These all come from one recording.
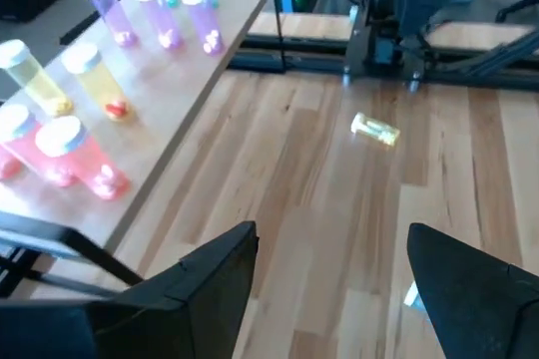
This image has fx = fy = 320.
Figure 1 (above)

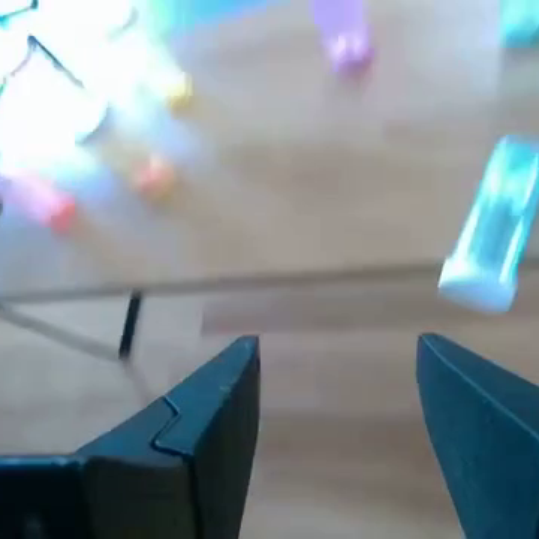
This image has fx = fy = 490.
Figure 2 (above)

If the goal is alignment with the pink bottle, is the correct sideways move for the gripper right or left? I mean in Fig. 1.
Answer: left
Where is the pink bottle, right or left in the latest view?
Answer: right
